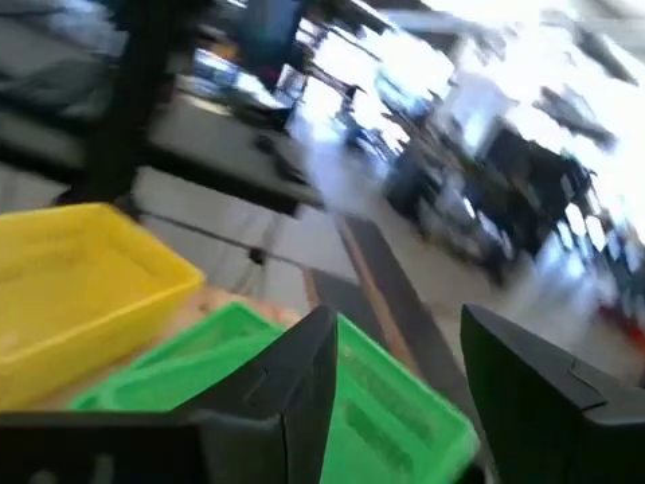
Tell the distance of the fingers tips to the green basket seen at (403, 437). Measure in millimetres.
Distance is 248 millimetres.
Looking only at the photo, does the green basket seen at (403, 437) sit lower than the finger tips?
Yes.
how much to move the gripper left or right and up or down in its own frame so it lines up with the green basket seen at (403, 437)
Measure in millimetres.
Move the gripper 20 millimetres to the right and 192 millimetres down.
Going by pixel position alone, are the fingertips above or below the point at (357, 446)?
In the image, the fingertips are above the point at (357, 446).
